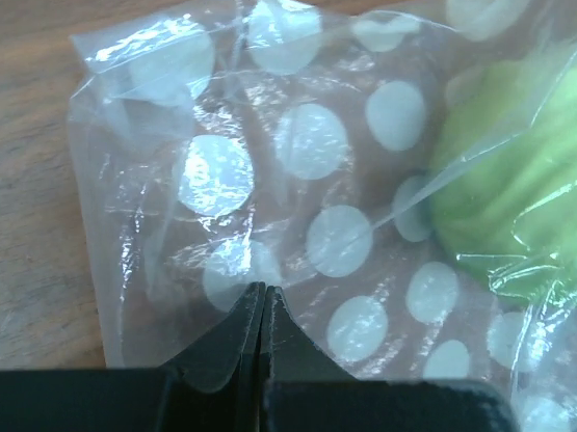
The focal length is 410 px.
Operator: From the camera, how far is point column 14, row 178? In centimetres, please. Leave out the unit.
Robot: 12.3
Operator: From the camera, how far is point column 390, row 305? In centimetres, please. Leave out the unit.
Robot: 17.3
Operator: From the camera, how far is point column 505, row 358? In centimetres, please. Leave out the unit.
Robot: 19.3
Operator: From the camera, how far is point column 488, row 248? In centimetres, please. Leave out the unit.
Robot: 16.7
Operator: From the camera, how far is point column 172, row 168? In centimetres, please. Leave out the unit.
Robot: 13.8
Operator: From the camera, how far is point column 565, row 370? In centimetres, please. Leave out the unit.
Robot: 20.2
